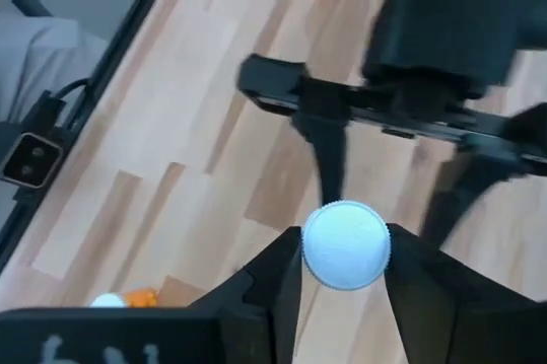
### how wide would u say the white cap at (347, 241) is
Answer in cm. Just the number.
2.4

